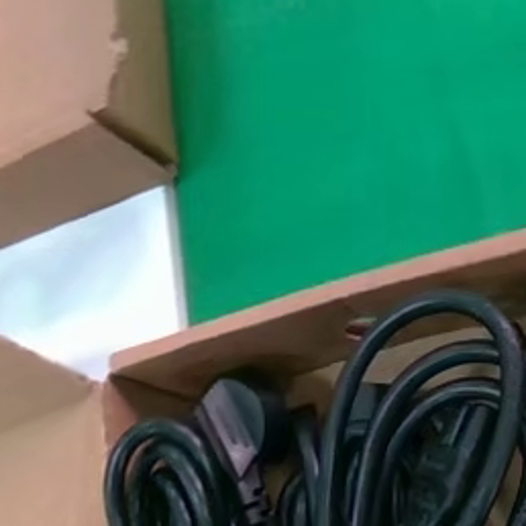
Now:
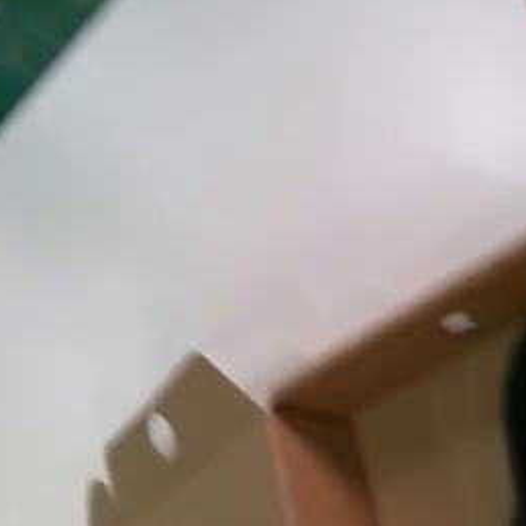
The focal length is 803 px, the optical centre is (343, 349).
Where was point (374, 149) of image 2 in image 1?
out of view
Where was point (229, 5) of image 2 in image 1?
out of view
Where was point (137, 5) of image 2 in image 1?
out of view
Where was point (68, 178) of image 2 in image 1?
out of view
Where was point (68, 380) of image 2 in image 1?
out of view
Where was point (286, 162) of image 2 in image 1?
out of view
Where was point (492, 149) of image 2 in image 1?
out of view
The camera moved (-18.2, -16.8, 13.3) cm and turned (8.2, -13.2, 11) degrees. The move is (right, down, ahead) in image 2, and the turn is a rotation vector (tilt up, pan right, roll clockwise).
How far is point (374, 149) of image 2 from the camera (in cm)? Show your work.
In image 1: out of view, so can't triangulate
Depth ≈ 41.1 cm
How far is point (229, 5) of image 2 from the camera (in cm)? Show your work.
In image 1: out of view, so can't triangulate
Depth ≈ 50.7 cm
